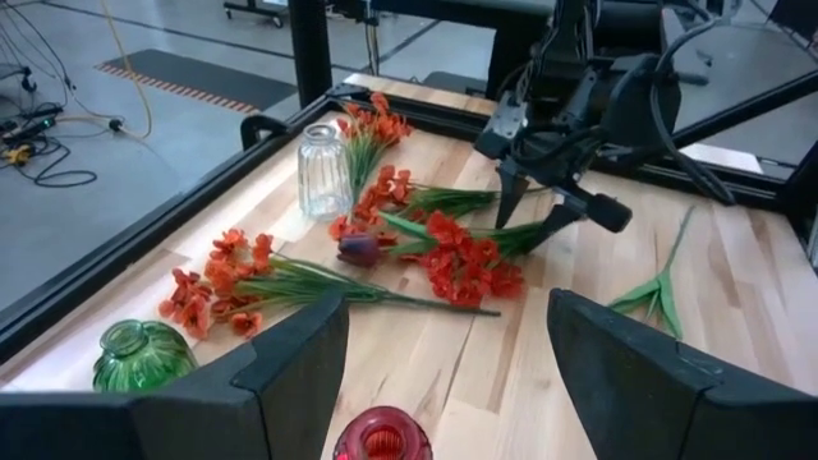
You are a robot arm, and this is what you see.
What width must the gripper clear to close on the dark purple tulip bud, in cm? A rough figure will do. 4 centimeters.
